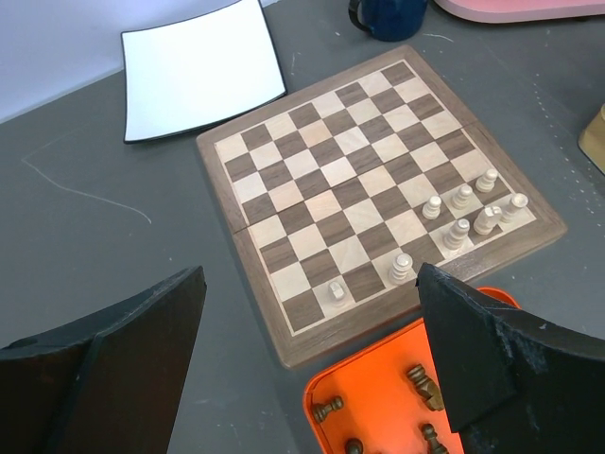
What's the depth of the surface at (2, 188) in this frame?
A. 11 cm
B. 18 cm
C. 30 cm
D. 49 cm
Answer: D
How far does the camera sit from the orange tray located at (378, 398)?
A. 32 cm
B. 45 cm
Answer: A
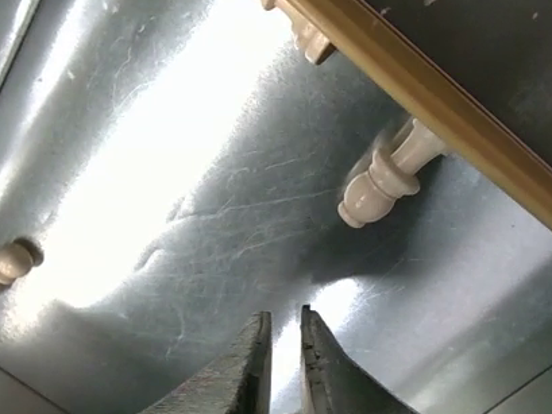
What's the depth of the metal tray located at (462, 225) in this frame?
A. 7 cm
B. 30 cm
C. 4 cm
D. 15 cm
Answer: D
How far does the camera sit from the surface at (158, 162)?
A. 16 cm
B. 27 cm
Answer: A
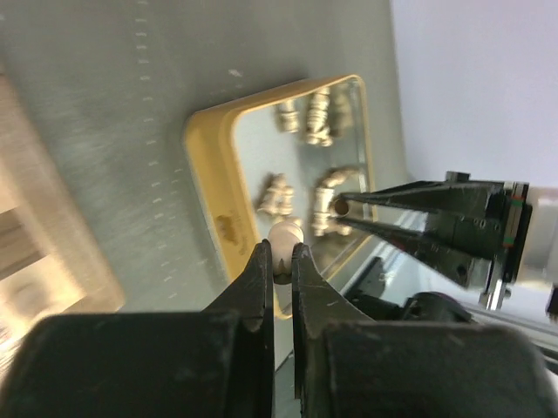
What's the depth of the round-headed pale chessman located at (285, 233) in this frame?
A. 3 cm
B. 9 cm
C. 5 cm
D. 14 cm
Answer: D
How far does the camera sit from the surface at (493, 57)?
A. 49 cm
B. 25 cm
C. 96 cm
Answer: A
